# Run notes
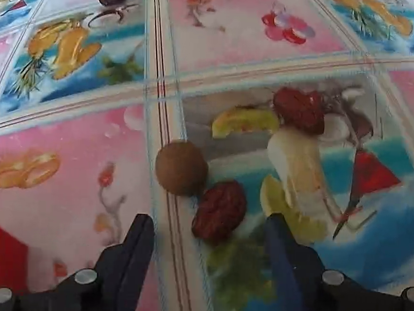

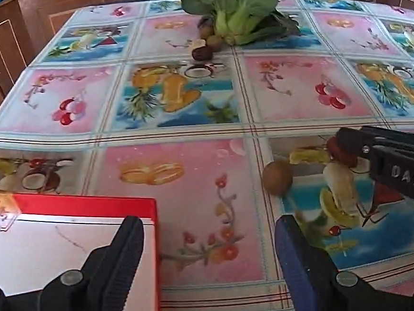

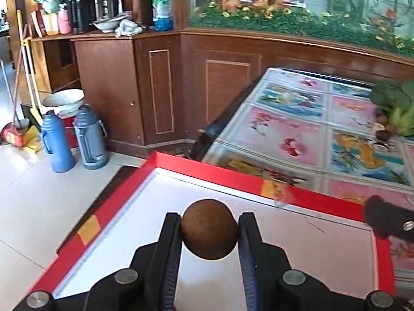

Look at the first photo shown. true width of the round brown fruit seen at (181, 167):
0.9 inches
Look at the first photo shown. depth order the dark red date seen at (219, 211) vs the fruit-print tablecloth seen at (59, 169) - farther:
The fruit-print tablecloth
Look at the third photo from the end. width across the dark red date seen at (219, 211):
0.8 inches
